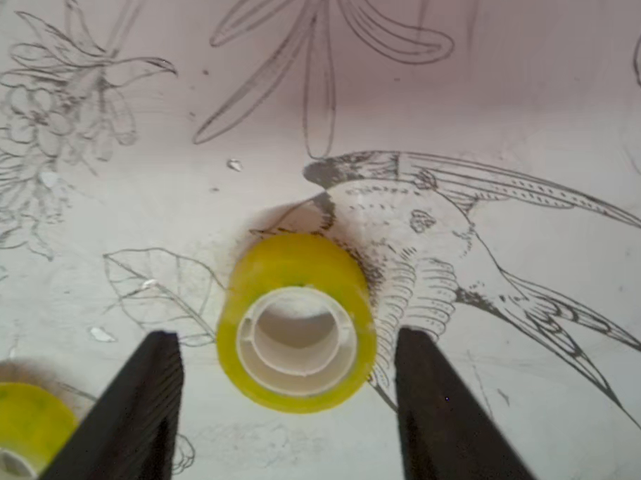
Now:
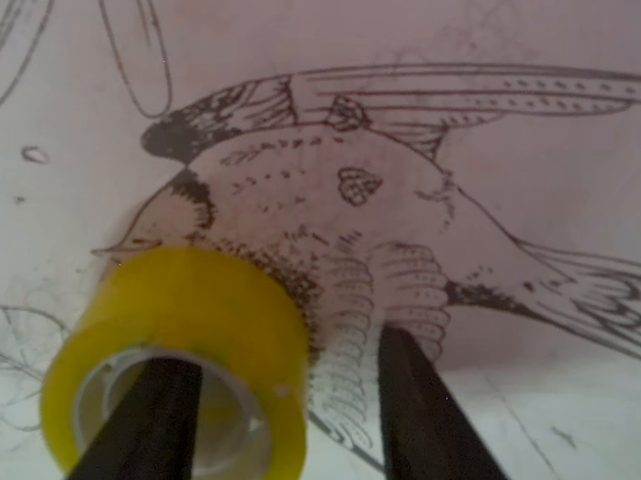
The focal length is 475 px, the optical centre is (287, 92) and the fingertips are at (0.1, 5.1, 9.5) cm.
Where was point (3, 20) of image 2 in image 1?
[244, 85]
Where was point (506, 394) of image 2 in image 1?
[476, 363]
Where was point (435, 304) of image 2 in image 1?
[447, 300]
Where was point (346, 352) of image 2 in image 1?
[388, 321]
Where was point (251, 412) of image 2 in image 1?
[344, 339]
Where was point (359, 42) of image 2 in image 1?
[441, 142]
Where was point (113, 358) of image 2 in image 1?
[276, 291]
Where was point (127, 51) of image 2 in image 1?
[311, 119]
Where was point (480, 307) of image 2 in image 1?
[473, 306]
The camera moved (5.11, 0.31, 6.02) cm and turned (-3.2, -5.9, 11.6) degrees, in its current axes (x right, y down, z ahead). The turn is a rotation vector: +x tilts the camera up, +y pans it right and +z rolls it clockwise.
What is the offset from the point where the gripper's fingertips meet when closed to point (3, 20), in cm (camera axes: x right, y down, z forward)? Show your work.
Same point in image 1: (244, 85)
Lens distortion: small
With the camera's turn undone = (244, 85) rotated by (3.2, 5.9, -11.6) degrees = (289, 63)
Disparity in x = 289 − 3 = 286 px
Pixels from centre = 289 − 287 = 2 px
Depth = (focal length × move right − pixels from centre × move ahead) / disparity = (475 × 5.11 − 2 × 6.02) / 286 = (2427.25 − 12.04) / 286 = 2415.21 / 286 = 8.4 cm
Right of the camera = (x − centre x) × depth / focal length = (3 − 287) × 8.4 / 475 = -5.0 cm
Down from the camera = (y − centre y) × depth / focal length = (20 − 92) × 8.4 / 475 = -1.3 cm
From the fingertips = (right, down, depth) − fingertips = (-5.0, -1.3, 8.4) − (0.1, 5.1, 9.5) = (-5.1, -6.4, -1.1) cm
If I closed now, would that point be between the fingertips? no
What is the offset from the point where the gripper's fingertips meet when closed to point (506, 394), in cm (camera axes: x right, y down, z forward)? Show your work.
Same point in image 1: (476, 363)
Lens distortion: small, but non-square pixels can throw off triangulation
Estimated depth ≈ 9.8 cm
Right of the camera ≈ 4.5 cm
Down from the camera ≈ 5.8 cm
From the fingertips = (right, down, depth) − fingertips = (4.5, 5.8, 9.8) − (0.1, 5.1, 9.5) = (4.4, 0.7, 0.3) cm
If I closed now, would that point be between the fingertips? maybe
